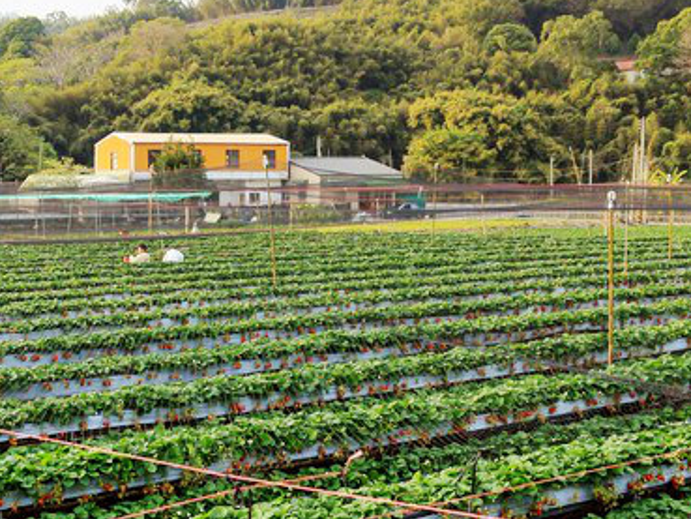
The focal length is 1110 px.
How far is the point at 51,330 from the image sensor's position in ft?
63.4

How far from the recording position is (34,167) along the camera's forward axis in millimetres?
63767

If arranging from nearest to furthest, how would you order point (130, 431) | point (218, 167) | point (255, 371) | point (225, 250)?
1. point (130, 431)
2. point (255, 371)
3. point (225, 250)
4. point (218, 167)

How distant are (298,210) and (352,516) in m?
40.6

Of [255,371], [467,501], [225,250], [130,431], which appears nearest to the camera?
[467,501]

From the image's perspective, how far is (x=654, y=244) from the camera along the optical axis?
1468 inches

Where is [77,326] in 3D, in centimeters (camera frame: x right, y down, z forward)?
(-475, 118, 1930)

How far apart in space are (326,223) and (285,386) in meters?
35.6

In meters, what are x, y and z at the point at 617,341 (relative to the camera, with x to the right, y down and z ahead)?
(4.10, 1.30, 17.74)

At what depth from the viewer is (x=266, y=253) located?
33164 millimetres

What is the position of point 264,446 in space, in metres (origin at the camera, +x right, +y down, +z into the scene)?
(-0.76, 1.78, 10.46)

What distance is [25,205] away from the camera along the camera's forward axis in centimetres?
4069

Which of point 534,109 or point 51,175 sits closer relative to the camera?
point 51,175

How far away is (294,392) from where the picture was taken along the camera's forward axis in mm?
13603

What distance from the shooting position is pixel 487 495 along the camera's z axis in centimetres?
870

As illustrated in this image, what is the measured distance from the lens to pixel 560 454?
9940mm

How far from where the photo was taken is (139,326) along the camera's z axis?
1937 centimetres

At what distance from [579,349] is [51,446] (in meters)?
9.37

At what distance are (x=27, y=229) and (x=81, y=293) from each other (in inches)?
609

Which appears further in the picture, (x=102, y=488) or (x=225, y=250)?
(x=225, y=250)

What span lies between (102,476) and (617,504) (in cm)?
452

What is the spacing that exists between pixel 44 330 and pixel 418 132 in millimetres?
64489

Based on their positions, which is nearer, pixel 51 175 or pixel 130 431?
pixel 130 431
